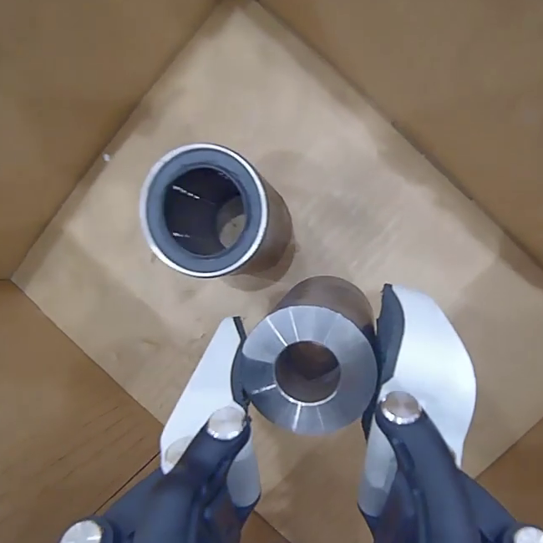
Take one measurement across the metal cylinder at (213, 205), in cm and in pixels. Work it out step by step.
Real size ≈ 5.0 cm
Endpoints: (207, 144), (221, 275)
Apparent size = √((221 − 207)² + (275 − 144)²) = 132 px
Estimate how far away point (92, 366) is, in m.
0.235
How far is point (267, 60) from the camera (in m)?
0.211
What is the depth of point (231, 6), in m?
0.209
